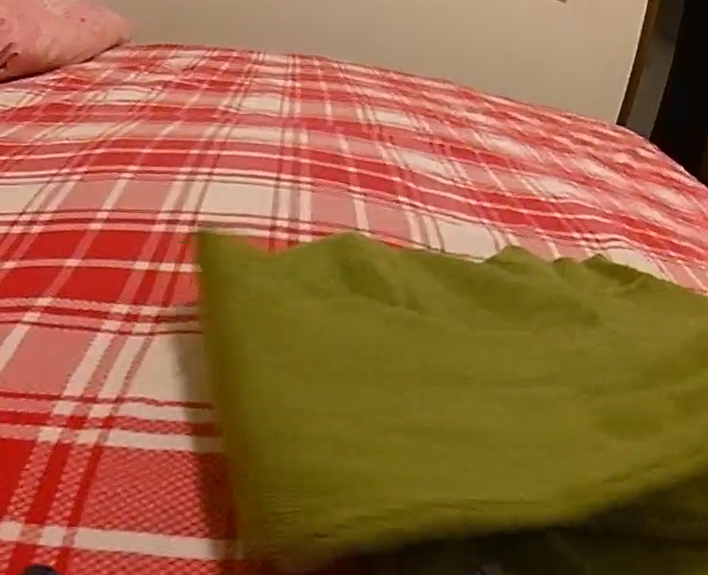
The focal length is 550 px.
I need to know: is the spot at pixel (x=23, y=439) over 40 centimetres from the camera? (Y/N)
N
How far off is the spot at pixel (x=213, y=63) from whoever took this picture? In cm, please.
88.4 centimetres
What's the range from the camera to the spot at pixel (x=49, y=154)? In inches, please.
15.3 inches
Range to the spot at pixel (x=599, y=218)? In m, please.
0.508 metres
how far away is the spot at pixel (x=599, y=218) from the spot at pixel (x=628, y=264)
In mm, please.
104 millimetres
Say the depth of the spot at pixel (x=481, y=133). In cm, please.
72.5 centimetres
